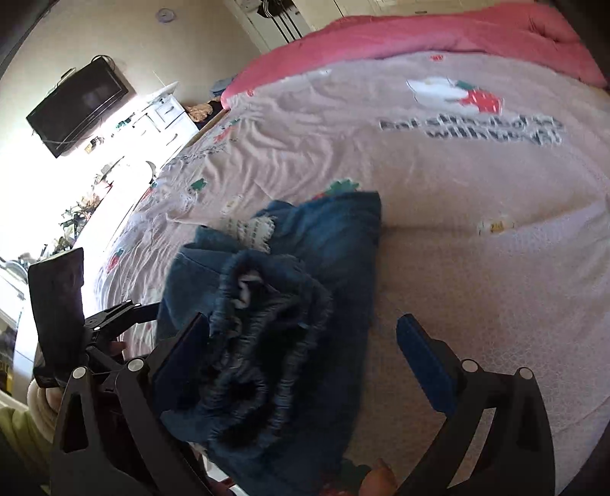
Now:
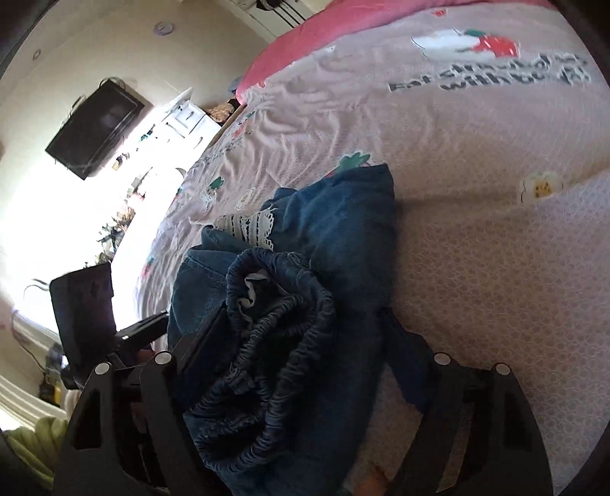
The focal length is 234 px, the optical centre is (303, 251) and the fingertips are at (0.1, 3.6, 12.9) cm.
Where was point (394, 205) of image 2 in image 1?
[380, 227]
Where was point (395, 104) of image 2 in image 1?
[384, 142]
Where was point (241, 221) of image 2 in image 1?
[238, 225]
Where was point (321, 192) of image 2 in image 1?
[324, 205]
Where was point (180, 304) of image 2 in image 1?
[174, 299]
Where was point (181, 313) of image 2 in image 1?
[175, 307]
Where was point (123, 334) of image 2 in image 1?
[93, 325]
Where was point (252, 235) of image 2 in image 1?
[248, 238]
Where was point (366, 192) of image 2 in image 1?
[361, 210]
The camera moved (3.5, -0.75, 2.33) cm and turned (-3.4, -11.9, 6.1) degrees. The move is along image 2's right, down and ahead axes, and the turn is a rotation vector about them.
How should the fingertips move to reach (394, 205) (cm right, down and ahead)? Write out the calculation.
In image 1: (380, 227)
Lens distortion: small
Corrected for the turn = (380, 227) rotated by (3.4, 11.9, -6.1) degrees = (435, 198)
Disparity in x = 435 − 394 = 41 px
Pixels from centre = 435 − 303 = 132 px
Depth = (focal length × move right − pixels from centre × move ahead) ÷ disparity = (234 × 3.5 − 132 × 2.33) ÷ 41 = (819 − 307.56) ÷ 41 = 511.44 ÷ 41 = 12.5 cm
Right of the camera ≈ 5.2 cm
Down from the camera ≈ -2.6 cm
Offset = (right, down, depth) − fingertips = (5.2, -2.6, 12.5) − (0.1, 3.6, 12.9) = (5.1, -6.2, -0.4) cm
If I closed now, would that point be between the fingertips? no
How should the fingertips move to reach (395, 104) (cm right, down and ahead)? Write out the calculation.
In image 1: (384, 142)
Lens distortion: too large to triangulate
Estimated depth ≈ 18.1 cm
Right of the camera ≈ 8.9 cm
Down from the camera ≈ -14.2 cm
Offset = (right, down, depth) − fingertips = (8.9, -14.2, 18.1) − (0.1, 3.6, 12.9) = (8.8, -17.8, 5.2) cm
If I closed now, would that point be between the fingertips? no
